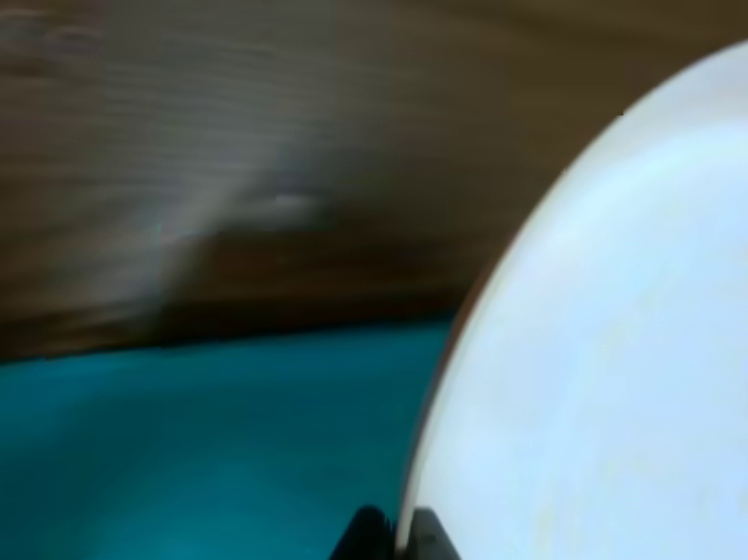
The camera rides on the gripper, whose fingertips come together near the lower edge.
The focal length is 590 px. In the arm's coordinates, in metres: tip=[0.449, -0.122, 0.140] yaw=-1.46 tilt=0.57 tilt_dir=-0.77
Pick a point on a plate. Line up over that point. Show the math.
Plate: at (683, 476)
Going straight down, the gripper lands at: (223, 378)
Offset right in the picture ~ 0.051 m
Offset up in the picture ~ 0.006 m (measured parallel to the ground, though from here the point appears below the landing spot)
Picture right, in the arm's axes = (cos(yaw), sin(yaw)) = (cos(-1.46), sin(-1.46)) = (0.111, -0.994)
Picture up, in the arm's axes = (-sin(yaw), cos(yaw)) = (0.994, 0.111)
Move = offset right * picture right + offset up * picture up = 0.051 * (0.111, -0.994) + 0.006 * (0.994, 0.111) = (0.012, -0.050) m
Target = tip + move = (0.449, -0.122) + (0.012, -0.050) = (0.461, -0.172) m
Distance to move = sqrt(0.012**2 + (-0.050)**2) = 0.051 m
Already lined up (within 0.02 m)? 0.051 >= 0.02, so no
